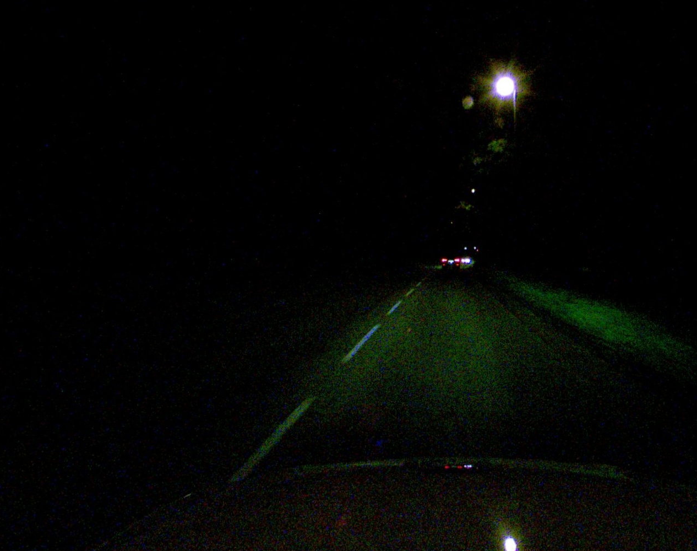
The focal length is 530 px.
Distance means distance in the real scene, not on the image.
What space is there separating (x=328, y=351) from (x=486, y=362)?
2506 millimetres

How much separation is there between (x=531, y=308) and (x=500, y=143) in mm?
12934

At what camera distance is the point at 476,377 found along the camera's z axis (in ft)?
21.2

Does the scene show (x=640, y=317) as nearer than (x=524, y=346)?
Yes

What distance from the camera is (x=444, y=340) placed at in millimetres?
9399

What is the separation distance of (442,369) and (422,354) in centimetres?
109

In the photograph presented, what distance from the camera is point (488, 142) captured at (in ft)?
86.6

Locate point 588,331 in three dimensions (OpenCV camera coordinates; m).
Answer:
(3.93, 0.93, 8.37)

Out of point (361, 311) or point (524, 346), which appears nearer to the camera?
point (524, 346)

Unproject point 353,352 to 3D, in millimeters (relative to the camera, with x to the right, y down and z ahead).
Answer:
(84, 1180, 8409)

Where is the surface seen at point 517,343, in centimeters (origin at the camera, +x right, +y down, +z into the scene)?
(279, 113, 861)

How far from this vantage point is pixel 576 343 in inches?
331

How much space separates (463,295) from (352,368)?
12410 mm

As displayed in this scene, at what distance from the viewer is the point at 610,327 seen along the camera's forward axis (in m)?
7.26

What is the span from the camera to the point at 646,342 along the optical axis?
6000mm

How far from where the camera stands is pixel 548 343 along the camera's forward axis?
8.55 meters

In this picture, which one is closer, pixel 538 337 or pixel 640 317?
pixel 640 317

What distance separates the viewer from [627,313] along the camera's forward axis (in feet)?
23.5

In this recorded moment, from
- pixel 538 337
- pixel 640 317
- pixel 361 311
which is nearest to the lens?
pixel 640 317

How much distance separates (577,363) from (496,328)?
145 inches

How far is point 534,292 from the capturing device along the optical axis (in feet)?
42.9

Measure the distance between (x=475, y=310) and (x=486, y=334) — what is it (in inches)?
159

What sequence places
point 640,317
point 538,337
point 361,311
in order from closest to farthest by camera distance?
point 640,317 < point 538,337 < point 361,311
